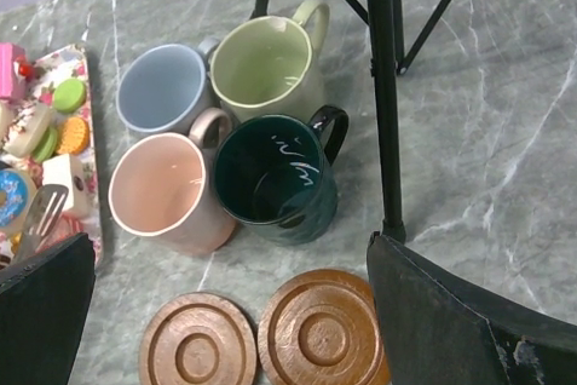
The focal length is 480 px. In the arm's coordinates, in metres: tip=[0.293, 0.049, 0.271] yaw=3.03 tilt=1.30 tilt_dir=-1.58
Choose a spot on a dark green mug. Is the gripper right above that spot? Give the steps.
Dark green mug: pixel (275, 182)
Spot straight below the gripper: (359, 330)
Gap right in the image ≈ -0.062 m
Gap up in the image ≈ 0.127 m
Image right, in the arm's axes = (cos(yaw), sin(yaw)) = (cos(3.03), sin(3.03)) = (-0.994, 0.111)
Image up, in the arm's axes = (-sin(yaw), cos(yaw)) = (-0.111, -0.994)
Move = gap right * image right + gap up * image up = -0.062 * (-0.994, 0.111) + 0.127 * (-0.111, -0.994) = (0.048, -0.133) m
New position = tip + move = (0.293, 0.049) + (0.048, -0.133) = (0.341, -0.084) m
Length of the move = sqrt(0.048^2 + (-0.133)^2) = 0.141 m
Lined up (within 0.02 m)? 0.141 >= 0.02, so no
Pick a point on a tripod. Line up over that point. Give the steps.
Tripod: pixel (390, 61)
Spot straight below the gripper: (359, 330)
Gap right in the image ≈ 0.051 m
Gap up in the image ≈ 0.134 m
Image right, in the arm's axes = (cos(yaw), sin(yaw)) = (cos(3.03), sin(3.03)) = (-0.994, 0.111)
Image up, in the arm's axes = (-sin(yaw), cos(yaw)) = (-0.111, -0.994)
Move = gap right * image right + gap up * image up = 0.051 * (-0.994, 0.111) + 0.134 * (-0.111, -0.994) = (-0.066, -0.128) m
New position = tip + move = (0.293, 0.049) + (-0.066, -0.128) = (0.227, -0.079) m
Length of the move = sqrt((-0.066)^2 + (-0.128)^2) = 0.144 m
Lined up before the move (within 0.02 m)? 0.144 >= 0.02, so no
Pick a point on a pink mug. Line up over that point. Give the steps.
Pink mug: pixel (161, 194)
Spot straight below the gripper: (359, 330)
Gap right in the image ≈ -0.163 m
Gap up in the image ≈ 0.122 m
Image right, in the arm's axes = (cos(yaw), sin(yaw)) = (cos(3.03), sin(3.03)) = (-0.994, 0.111)
Image up, in the arm's axes = (-sin(yaw), cos(yaw)) = (-0.111, -0.994)
Move = gap right * image right + gap up * image up = -0.163 * (-0.994, 0.111) + 0.122 * (-0.111, -0.994) = (0.148, -0.139) m
New position = tip + move = (0.293, 0.049) + (0.148, -0.139) = (0.441, -0.090) m
Length of the move = sqrt(0.148^2 + (-0.139)^2) = 0.203 m
Lined up before the move (within 0.02 m)? 0.203 >= 0.02, so no
